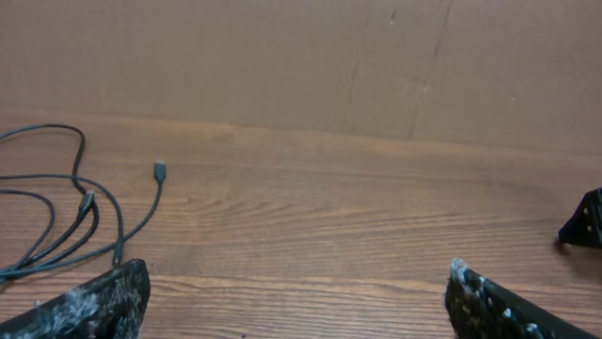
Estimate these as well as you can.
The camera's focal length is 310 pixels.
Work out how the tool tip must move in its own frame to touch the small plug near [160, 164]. Shift 0.195 m to the left, 0.106 m down and 0.310 m forward.
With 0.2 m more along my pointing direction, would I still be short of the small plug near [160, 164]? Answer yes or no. Yes
